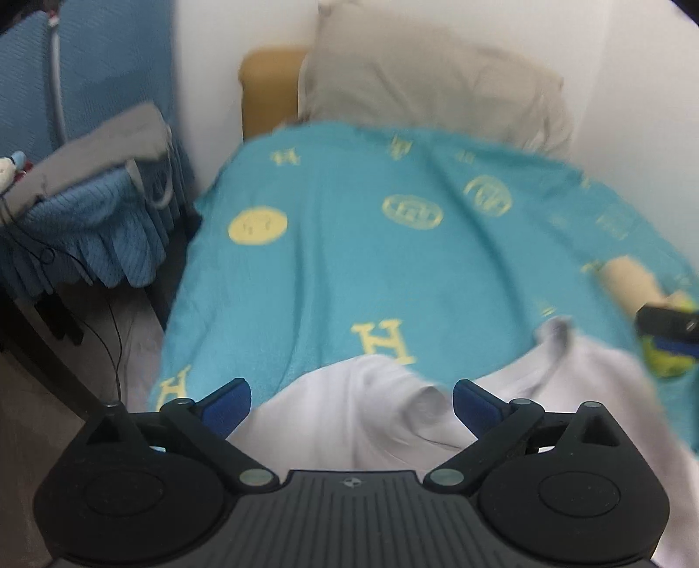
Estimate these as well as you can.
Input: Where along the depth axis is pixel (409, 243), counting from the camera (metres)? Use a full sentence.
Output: Pixel (409, 243) appears at a camera distance of 0.275 m.
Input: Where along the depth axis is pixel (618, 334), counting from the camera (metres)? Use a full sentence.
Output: Pixel (618, 334) appears at a camera distance of 0.226 m.
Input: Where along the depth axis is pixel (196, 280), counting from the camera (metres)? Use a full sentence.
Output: Pixel (196, 280) appears at a camera distance of 0.244 m.
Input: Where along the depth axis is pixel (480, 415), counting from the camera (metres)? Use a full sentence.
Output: Pixel (480, 415) appears at a camera distance of 0.107 m.
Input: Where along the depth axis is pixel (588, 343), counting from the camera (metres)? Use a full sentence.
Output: Pixel (588, 343) appears at a camera distance of 0.207 m.
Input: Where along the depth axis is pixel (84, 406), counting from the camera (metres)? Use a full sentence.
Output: Pixel (84, 406) appears at a camera distance of 0.413 m.
